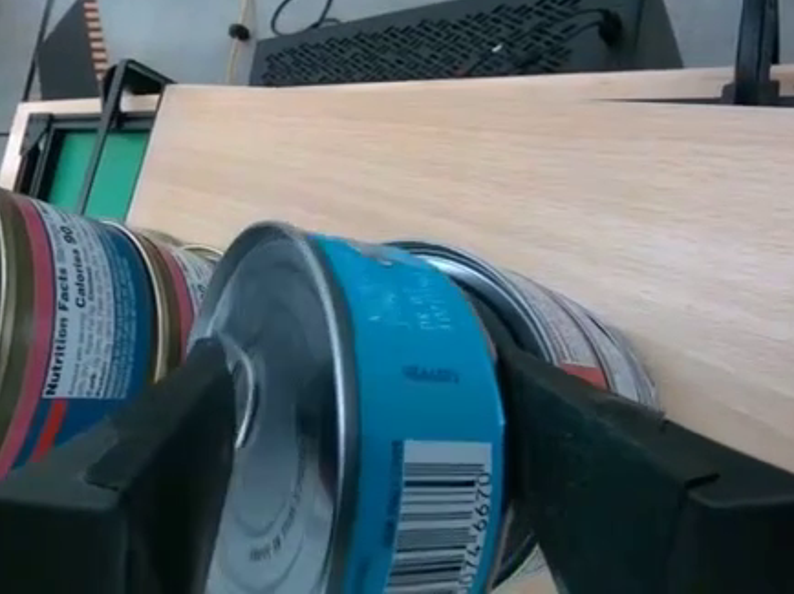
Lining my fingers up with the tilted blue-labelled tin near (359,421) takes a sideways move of 0.4 centimetres left.
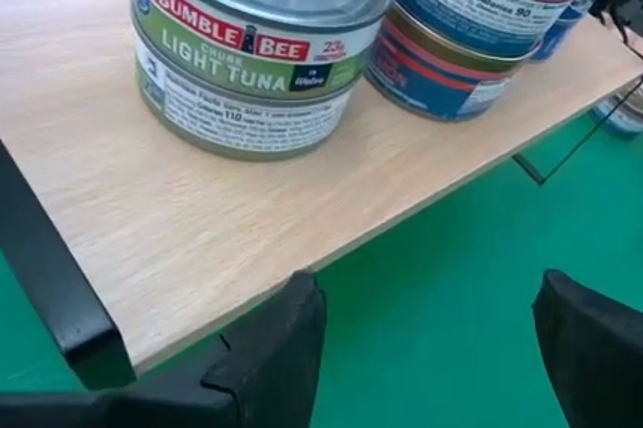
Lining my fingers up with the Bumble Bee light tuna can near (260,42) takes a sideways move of 4.0 centimetres left.
